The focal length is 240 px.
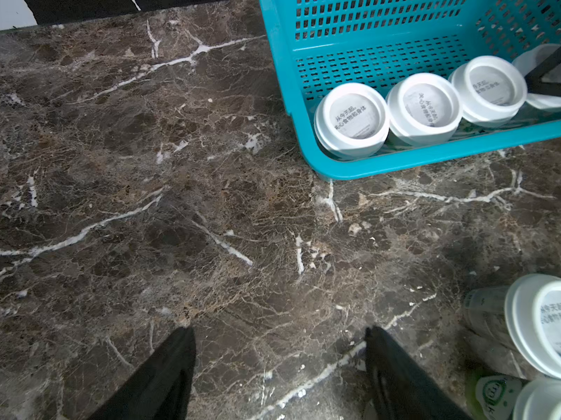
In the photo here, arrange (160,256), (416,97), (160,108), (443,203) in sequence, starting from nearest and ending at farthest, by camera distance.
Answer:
(416,97), (160,256), (443,203), (160,108)

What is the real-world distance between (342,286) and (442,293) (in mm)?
110

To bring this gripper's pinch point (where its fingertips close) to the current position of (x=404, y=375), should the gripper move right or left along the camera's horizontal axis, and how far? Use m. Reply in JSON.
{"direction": "right", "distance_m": 0.036}

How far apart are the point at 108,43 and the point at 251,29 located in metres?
0.208

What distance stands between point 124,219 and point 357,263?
26.8 cm

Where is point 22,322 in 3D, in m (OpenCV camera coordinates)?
(-0.261, 0.107, 0.240)

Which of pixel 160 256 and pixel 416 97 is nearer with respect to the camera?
pixel 416 97

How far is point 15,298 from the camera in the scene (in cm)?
24.6

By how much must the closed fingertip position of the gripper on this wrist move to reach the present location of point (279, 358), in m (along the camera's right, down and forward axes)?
(-0.001, 0.091, 0.143)

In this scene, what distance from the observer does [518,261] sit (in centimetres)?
27.1

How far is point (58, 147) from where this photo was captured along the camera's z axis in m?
0.290

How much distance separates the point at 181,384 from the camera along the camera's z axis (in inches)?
3.38

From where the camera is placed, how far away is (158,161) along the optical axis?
0.290 m

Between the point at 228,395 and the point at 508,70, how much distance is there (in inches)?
16.32

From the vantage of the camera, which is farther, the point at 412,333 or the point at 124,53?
the point at 124,53

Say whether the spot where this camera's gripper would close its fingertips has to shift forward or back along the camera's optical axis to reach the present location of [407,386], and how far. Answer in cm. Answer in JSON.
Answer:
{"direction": "back", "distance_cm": 3.0}

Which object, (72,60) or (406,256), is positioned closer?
(406,256)

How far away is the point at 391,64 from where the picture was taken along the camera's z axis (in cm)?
33.4

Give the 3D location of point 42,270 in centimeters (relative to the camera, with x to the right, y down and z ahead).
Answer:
(-25.6, 6.1, 25.3)

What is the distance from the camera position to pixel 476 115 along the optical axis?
233mm

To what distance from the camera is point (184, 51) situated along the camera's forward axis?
333mm

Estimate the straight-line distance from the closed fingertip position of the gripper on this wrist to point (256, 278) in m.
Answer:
0.165

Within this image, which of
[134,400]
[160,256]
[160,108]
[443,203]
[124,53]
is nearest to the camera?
[134,400]

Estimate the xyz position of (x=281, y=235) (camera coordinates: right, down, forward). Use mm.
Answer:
(1, 26, 271)

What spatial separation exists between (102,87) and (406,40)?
43.8cm

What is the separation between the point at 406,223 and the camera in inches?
10.97
